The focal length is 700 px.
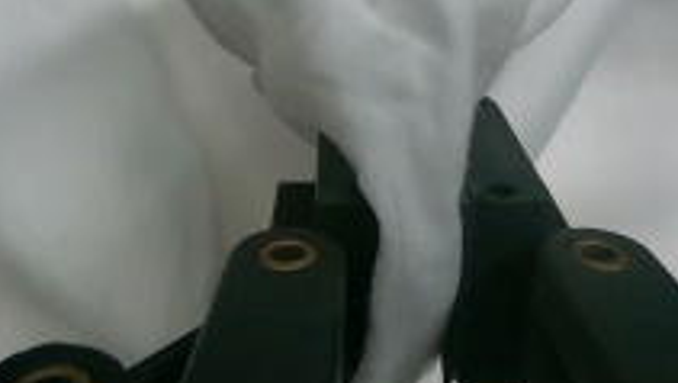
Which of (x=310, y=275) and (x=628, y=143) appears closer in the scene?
(x=310, y=275)

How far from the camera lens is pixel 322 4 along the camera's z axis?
0.087 meters

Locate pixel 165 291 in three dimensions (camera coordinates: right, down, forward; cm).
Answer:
(-5.0, 2.8, 20.3)

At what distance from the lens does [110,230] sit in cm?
20.9

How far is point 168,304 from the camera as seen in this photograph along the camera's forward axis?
20.1cm

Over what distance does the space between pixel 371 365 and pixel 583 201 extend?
0.168 meters

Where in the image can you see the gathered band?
[412, 220]

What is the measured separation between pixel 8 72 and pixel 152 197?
0.234ft

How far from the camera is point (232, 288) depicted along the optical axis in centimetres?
7.0

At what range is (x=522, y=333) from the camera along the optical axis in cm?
8.2

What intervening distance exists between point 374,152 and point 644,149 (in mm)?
188

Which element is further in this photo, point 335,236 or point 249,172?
point 249,172

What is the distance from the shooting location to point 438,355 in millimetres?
86

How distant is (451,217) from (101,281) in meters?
0.146

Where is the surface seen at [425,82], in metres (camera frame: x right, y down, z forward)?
(0.011, -0.014, 0.086)

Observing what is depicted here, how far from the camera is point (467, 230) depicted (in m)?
0.082

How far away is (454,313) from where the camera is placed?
0.082 m

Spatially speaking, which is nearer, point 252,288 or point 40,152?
point 252,288
